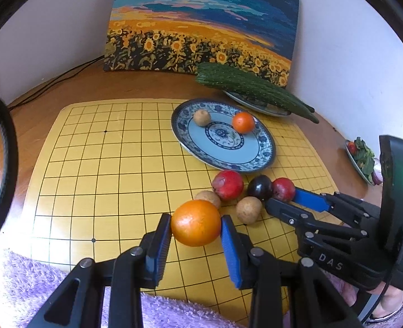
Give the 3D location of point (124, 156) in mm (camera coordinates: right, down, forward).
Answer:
(-84, -9, 176)

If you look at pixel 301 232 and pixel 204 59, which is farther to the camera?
pixel 204 59

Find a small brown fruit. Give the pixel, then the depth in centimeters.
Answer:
[202, 118], 21.9 centimeters

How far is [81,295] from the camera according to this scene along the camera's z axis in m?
0.038

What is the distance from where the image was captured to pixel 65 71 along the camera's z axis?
285 mm

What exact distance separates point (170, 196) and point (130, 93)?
0.211 metres

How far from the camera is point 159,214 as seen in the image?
146 millimetres

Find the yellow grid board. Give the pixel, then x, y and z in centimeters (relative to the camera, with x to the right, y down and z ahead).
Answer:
(104,180), at (-9.7, 1.5, 15.2)

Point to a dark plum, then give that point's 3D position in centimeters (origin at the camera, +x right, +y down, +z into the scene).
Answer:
(260, 187), at (5.9, 2.3, 16.4)

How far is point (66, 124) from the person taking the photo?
183mm

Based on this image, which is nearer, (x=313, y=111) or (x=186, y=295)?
(x=186, y=295)

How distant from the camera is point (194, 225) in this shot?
104mm

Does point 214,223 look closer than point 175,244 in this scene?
Yes

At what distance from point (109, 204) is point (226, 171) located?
0.377 feet

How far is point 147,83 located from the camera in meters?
0.302

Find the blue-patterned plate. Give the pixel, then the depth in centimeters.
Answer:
[260, 163], 21.0 centimeters

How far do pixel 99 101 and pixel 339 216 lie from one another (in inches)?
14.58

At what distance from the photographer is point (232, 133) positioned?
24.1 cm

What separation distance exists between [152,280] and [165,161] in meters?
0.137

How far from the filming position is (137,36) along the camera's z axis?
0.938 ft

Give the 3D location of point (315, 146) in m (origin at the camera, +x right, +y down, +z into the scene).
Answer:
(0.254, -0.042, 0.319)

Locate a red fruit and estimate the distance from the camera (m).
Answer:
(227, 184), 0.152 m
